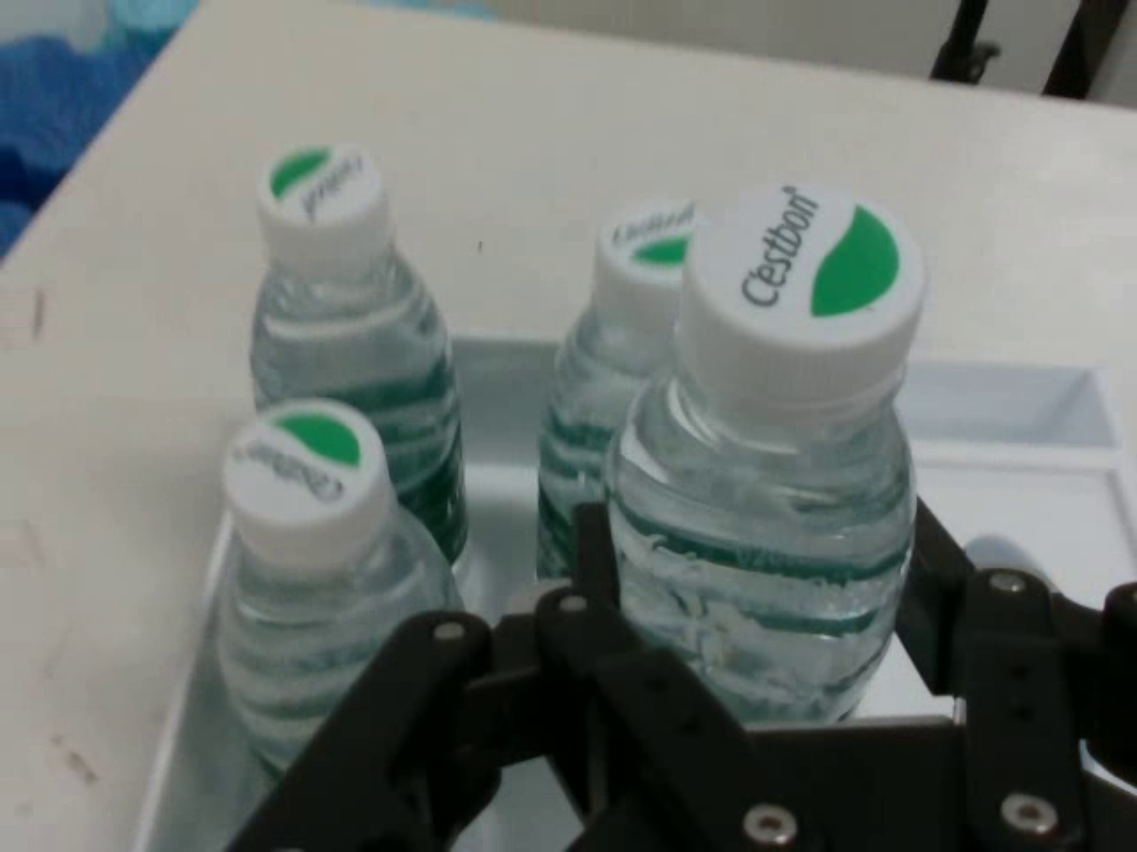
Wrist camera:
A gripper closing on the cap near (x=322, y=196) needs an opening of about 1.2 in.
